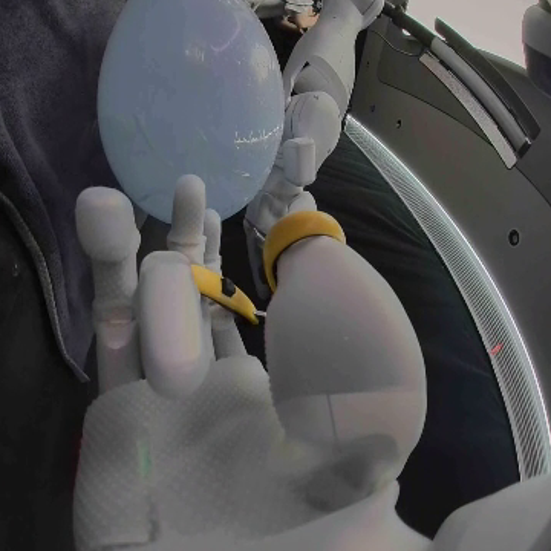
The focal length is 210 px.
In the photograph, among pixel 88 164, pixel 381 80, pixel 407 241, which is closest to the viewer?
pixel 88 164

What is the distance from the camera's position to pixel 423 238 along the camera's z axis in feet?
4.554

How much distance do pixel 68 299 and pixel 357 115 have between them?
2.876 m

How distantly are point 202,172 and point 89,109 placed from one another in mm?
124

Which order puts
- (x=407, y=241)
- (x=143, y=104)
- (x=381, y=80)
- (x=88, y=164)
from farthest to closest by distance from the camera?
1. (x=381, y=80)
2. (x=407, y=241)
3. (x=88, y=164)
4. (x=143, y=104)

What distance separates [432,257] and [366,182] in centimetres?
73.4

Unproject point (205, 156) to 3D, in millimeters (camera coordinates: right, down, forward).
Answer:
(-47, -65, 126)

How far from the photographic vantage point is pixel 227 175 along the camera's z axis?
0.143 meters

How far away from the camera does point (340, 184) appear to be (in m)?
1.475

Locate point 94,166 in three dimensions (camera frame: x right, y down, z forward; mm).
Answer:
(-170, -82, 135)

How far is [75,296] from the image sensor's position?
12.9 centimetres

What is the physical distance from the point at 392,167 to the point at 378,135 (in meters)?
0.421

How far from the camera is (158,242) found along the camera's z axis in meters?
0.330

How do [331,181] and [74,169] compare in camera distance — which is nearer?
[74,169]

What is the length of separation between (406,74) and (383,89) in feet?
1.152

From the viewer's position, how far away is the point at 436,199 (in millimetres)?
1312

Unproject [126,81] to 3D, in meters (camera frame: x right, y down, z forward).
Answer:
(-0.094, -0.100, 0.086)

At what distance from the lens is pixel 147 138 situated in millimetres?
106

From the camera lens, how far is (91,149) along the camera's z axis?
0.125 meters

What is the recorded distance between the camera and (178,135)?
111 millimetres

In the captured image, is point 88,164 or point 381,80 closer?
point 88,164

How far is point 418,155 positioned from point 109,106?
6.671 feet

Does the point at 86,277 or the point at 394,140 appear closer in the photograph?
the point at 86,277
